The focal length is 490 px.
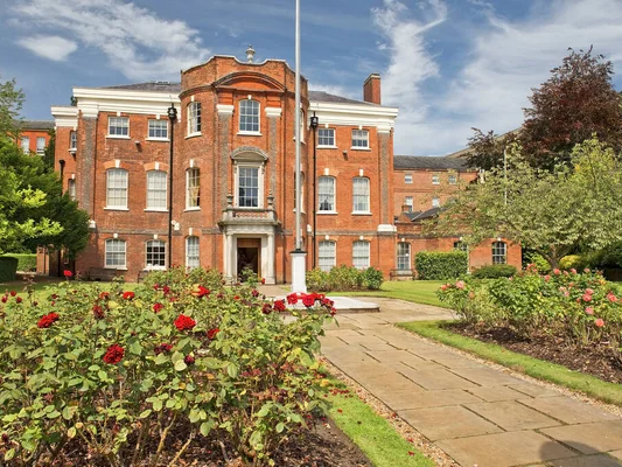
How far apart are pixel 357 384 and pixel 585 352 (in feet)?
13.0

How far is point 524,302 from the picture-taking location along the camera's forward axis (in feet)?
26.8

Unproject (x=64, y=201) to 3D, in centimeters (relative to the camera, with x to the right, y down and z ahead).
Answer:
(-1291, -168, 2542)

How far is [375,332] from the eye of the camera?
10.3 meters

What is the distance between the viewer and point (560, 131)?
33396 mm

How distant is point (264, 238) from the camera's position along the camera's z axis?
25.9 meters

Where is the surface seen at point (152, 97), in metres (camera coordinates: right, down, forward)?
(-9.22, -7.90, 28.20)

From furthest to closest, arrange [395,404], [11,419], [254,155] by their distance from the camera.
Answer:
[254,155] > [395,404] > [11,419]

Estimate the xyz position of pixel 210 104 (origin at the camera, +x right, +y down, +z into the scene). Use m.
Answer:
(-5.41, -6.95, 26.20)

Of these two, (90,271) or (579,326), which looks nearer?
(579,326)

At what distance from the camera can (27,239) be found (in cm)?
2500

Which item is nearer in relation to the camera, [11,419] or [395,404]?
[11,419]

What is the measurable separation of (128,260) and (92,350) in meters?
26.0

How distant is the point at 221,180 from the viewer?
2571 centimetres

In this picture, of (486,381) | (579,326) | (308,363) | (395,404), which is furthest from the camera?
(579,326)

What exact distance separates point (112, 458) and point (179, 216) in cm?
2551

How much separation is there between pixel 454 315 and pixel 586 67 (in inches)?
1194

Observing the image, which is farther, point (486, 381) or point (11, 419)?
point (486, 381)

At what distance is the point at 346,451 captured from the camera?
4116 millimetres

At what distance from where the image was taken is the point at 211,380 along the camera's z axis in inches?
127

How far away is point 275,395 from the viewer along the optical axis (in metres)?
3.51

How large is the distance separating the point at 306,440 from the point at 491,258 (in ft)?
107

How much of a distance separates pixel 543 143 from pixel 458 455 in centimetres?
3416
